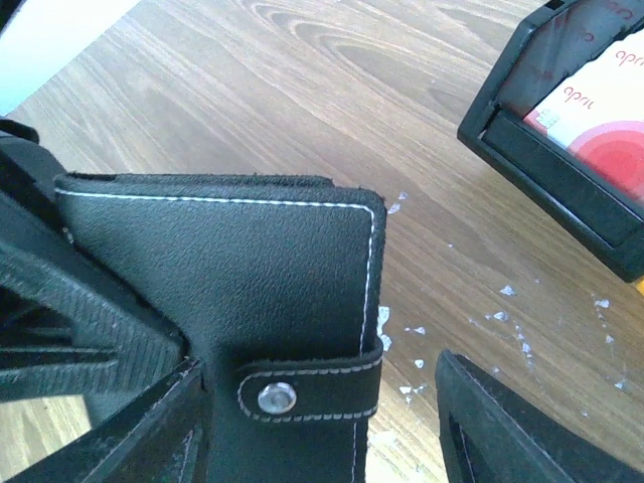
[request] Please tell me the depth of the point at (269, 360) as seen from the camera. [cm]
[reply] About 9.8 centimetres
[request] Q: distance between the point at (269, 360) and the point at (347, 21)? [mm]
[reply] About 338 millimetres
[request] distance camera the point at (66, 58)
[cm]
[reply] About 46.5 centimetres
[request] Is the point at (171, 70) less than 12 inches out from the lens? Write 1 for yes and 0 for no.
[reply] 0
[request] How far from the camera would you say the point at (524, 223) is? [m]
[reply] About 0.229 metres
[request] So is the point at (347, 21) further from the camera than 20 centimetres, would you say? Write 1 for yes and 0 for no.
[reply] 1
